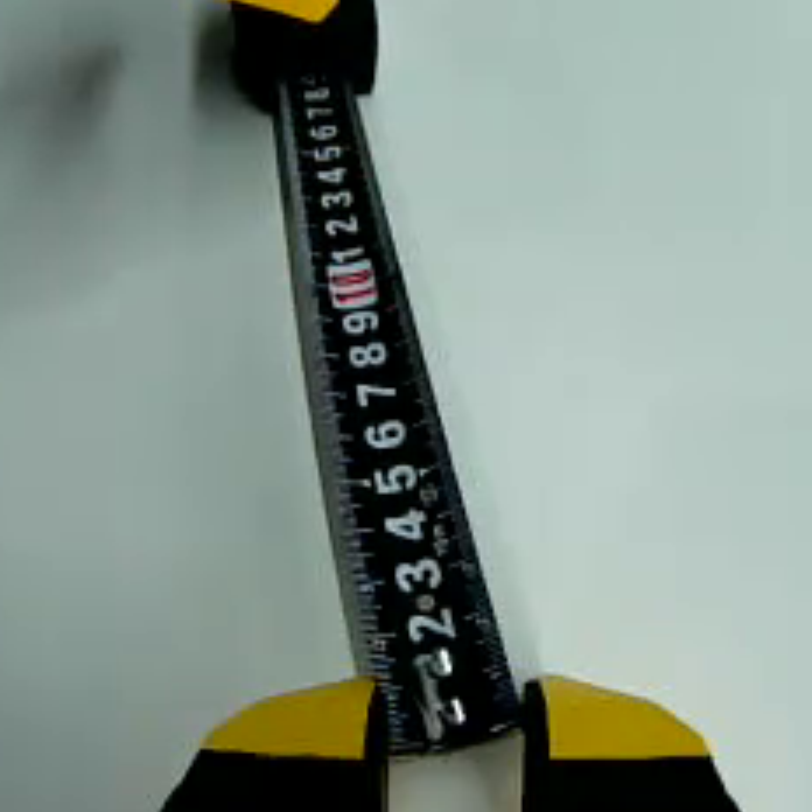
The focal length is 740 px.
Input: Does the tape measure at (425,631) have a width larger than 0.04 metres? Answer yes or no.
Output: no
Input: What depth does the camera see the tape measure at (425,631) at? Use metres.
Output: The camera is 0.114 metres from the tape measure at (425,631).
